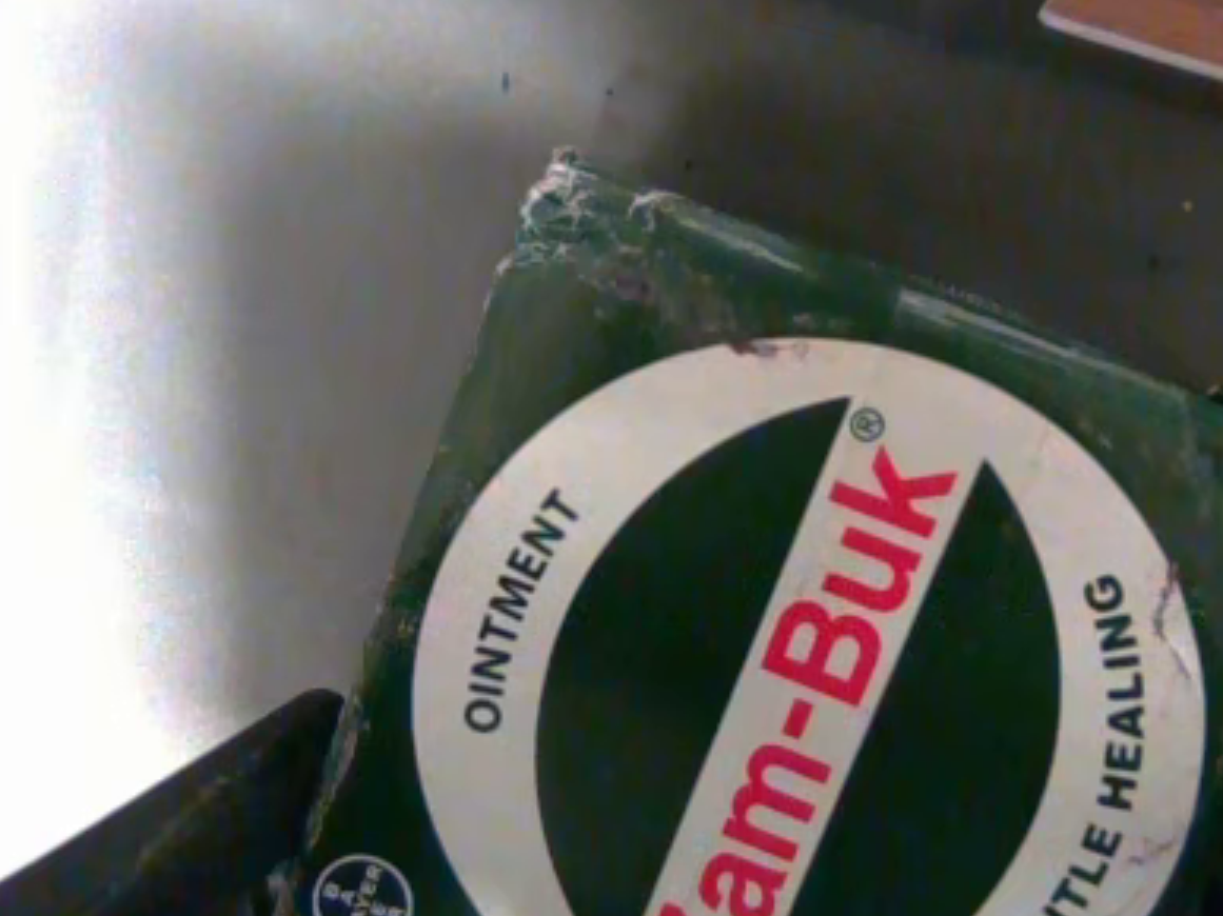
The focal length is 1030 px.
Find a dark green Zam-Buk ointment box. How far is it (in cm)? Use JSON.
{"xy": [829, 658], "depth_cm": 7.4}
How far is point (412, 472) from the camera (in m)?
0.101
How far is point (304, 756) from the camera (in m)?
0.087
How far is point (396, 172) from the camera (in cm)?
9.9
